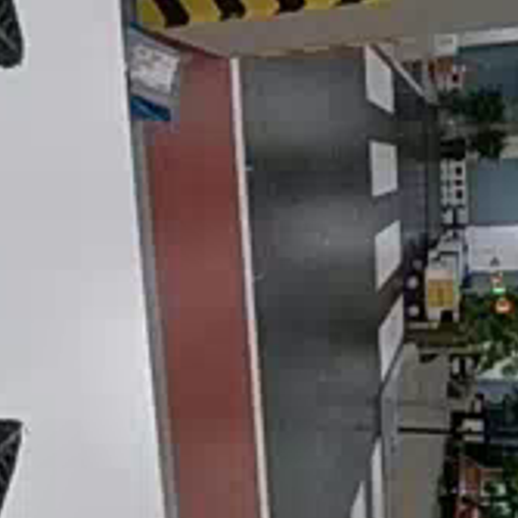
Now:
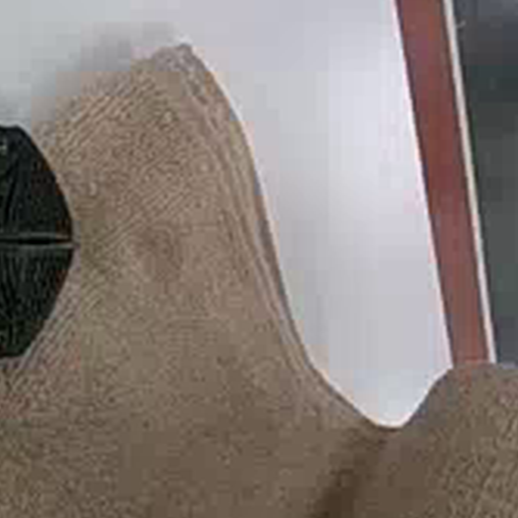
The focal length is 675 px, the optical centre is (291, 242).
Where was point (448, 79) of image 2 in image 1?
[243, 321]
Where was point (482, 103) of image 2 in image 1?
[274, 345]
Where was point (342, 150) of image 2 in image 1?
[81, 501]
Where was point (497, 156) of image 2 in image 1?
[287, 395]
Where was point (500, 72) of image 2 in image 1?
[293, 317]
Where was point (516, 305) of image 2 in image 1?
out of view
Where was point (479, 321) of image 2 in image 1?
out of view
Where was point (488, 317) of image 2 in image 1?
out of view
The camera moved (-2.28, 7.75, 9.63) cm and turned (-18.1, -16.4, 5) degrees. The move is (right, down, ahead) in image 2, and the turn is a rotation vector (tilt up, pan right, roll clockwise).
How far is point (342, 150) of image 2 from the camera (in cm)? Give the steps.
Same point in image 1: (81, 501)
Lens distortion: small
With the camera's turn undone = (81, 501) rotated by (18.1, 16.4, -5) degrees = (301, 277)
Shift in y = 277 - 150 = 127 px
Pixels from centre = 277 - 242 = 35 px
Depth = (focal length * move down - pixels from centre * move ahead) / shift = (675 * 7.75 - 35 * 9.63) / 127 = (5231.25 - 337.05) / 127 = 4894.2 / 127 = 38.5 cm
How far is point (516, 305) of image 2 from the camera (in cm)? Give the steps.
Same point in image 1: out of view, so can't triangulate
Depth: about 397.7 cm
